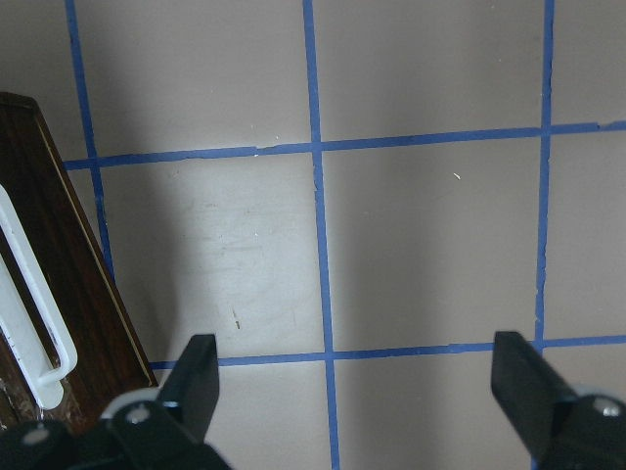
distance from camera to the white handle?
Answer: 0.352 m
To center the white handle on the gripper's axis, what sideways and vertical motion is required?
Answer: left by 0.230 m, down by 0.110 m
